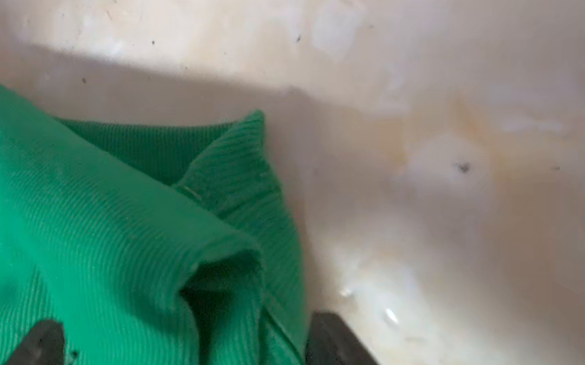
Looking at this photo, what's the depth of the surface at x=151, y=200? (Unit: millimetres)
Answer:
Approximately 121 mm
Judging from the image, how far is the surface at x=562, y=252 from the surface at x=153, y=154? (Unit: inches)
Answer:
Approximately 4 in
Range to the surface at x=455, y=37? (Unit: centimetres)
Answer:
Approximately 13 cm
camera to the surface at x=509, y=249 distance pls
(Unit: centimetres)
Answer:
Approximately 13 cm
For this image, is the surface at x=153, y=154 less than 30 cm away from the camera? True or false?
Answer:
True
